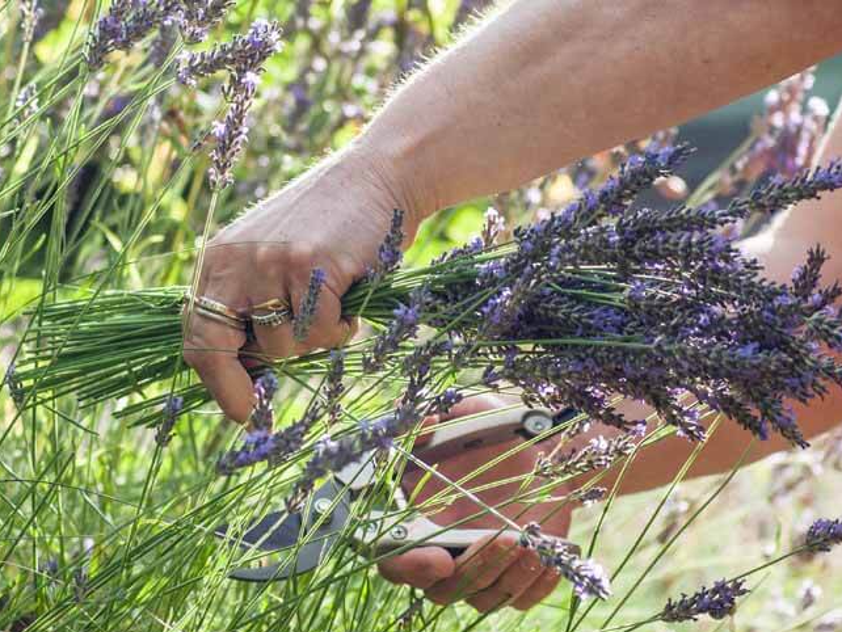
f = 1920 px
(1) Depth to the metal blade at pixel (297, 536), please. Answer in cm. Format: JSON
Solution: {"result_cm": 106}
(2) Checking: how far is the bundle of lavender at pixel (547, 315) from my camera right now? Answer in cm. Format: JSON
Solution: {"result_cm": 91}
(3) From the camera, how far is pixel (531, 370)? Answer in cm. Format: JSON
Solution: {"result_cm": 87}
(4) From where this photo was taken, how far away is pixel (560, 312)? Answer in cm. Format: JSON
Solution: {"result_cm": 90}
(5) Is the camera closer to pixel (800, 350) than to pixel (241, 295)? Format: JSON
Solution: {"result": true}
